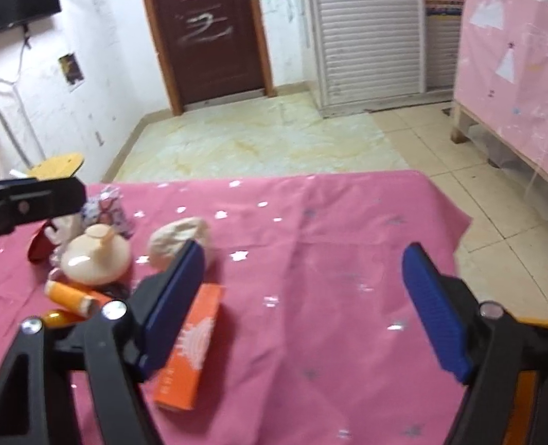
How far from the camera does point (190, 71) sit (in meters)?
2.37

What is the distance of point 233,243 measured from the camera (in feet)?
0.89

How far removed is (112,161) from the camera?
6.449ft

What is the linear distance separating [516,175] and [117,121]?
2.55 meters

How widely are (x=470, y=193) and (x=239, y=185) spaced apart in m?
1.34

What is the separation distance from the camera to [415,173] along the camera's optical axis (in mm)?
292

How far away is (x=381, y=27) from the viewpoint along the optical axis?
63.63 inches

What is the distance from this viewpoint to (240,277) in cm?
24.3

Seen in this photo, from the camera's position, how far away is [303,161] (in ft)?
5.60

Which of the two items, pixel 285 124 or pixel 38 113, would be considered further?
pixel 285 124

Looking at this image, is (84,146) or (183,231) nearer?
(183,231)

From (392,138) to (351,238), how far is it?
1.68 metres

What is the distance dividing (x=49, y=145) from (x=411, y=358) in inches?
67.67

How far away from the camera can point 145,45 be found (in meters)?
2.12

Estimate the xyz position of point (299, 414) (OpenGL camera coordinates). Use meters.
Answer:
(0.011, -0.112, -0.158)

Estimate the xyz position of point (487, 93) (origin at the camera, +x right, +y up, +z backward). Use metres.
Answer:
(0.993, 0.567, -1.138)

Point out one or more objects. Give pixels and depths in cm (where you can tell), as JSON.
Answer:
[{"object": "orange box", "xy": [190, 349], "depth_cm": 18.0}, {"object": "paper ball", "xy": [179, 238]}]

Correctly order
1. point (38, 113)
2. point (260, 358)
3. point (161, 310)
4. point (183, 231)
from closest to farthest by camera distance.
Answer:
point (161, 310) → point (260, 358) → point (183, 231) → point (38, 113)
